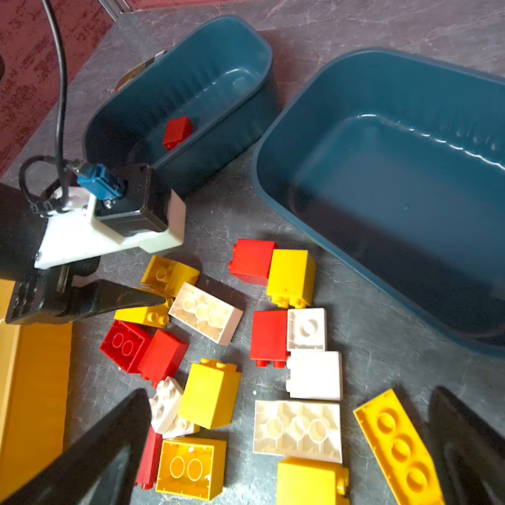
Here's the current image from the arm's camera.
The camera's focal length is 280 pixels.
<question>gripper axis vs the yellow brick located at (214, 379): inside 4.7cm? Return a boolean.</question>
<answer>False</answer>
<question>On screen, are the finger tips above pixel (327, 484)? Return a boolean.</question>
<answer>True</answer>
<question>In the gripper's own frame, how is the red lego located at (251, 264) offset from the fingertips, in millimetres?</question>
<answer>26 left / 41 down / 157 forward</answer>
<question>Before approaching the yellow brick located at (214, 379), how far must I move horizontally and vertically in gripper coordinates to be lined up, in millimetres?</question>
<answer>52 left / 103 down</answer>
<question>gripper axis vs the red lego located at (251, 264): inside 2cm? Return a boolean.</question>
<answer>False</answer>
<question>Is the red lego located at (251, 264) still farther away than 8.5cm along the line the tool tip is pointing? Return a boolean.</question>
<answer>True</answer>
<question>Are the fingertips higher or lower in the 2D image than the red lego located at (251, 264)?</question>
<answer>Lower</answer>
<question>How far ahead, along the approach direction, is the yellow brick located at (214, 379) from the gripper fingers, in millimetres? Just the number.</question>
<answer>94</answer>
